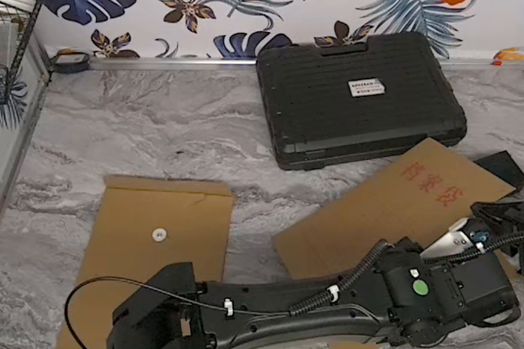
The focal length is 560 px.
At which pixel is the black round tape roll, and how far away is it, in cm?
(66, 61), 123.8 cm
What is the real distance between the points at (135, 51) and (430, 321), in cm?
95.2
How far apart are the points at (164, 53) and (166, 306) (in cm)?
88.6
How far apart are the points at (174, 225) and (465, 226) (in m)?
0.512
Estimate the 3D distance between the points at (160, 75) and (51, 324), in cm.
55.5
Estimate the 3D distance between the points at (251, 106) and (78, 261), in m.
0.449
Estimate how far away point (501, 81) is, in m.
1.220
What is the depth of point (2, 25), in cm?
83.1
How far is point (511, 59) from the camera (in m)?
1.280
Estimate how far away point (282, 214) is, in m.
1.008
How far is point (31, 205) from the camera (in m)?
1.022
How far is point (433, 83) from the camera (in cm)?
111.1
